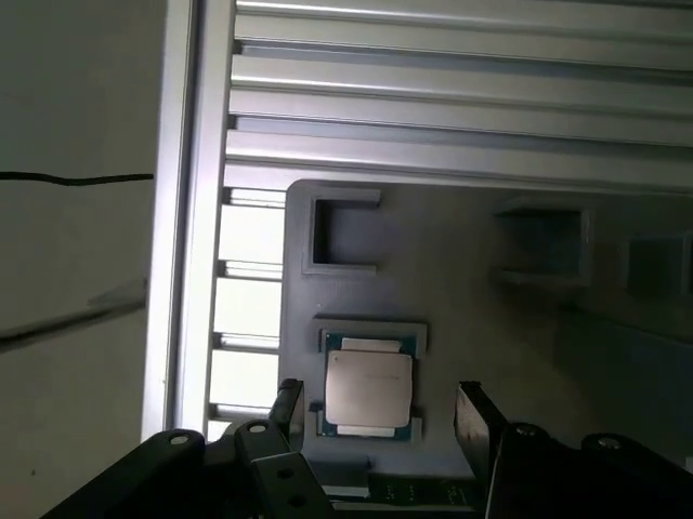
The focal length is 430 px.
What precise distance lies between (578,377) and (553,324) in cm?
3.2

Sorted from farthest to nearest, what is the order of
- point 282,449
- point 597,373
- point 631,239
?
point 631,239, point 597,373, point 282,449

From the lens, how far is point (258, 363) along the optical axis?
0.23 meters

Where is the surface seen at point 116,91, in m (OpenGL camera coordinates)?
(-0.569, 0.427, -1.043)

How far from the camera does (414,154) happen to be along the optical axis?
0.23 meters

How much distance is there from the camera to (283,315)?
8.83 inches

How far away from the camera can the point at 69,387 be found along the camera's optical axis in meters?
1.07

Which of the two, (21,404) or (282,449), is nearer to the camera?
(282,449)

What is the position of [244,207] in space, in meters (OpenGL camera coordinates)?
(-0.055, 0.031, -0.230)

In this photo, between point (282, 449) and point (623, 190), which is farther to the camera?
point (623, 190)

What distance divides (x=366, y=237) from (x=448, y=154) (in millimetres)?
63

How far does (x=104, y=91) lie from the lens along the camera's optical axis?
41.10 inches

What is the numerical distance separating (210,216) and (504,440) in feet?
0.59

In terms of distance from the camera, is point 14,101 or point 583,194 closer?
point 583,194

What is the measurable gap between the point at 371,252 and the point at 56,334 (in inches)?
45.02

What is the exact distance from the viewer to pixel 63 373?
42.26 inches

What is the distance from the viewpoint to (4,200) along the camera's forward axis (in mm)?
1059

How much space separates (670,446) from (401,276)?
0.552 feet

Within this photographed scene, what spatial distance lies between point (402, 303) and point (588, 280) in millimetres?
86

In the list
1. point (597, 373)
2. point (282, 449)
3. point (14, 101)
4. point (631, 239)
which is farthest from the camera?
point (14, 101)

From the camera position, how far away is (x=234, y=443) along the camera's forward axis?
11.0 centimetres

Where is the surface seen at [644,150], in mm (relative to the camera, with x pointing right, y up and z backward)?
(158, 61, -225)

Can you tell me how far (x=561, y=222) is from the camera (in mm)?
202
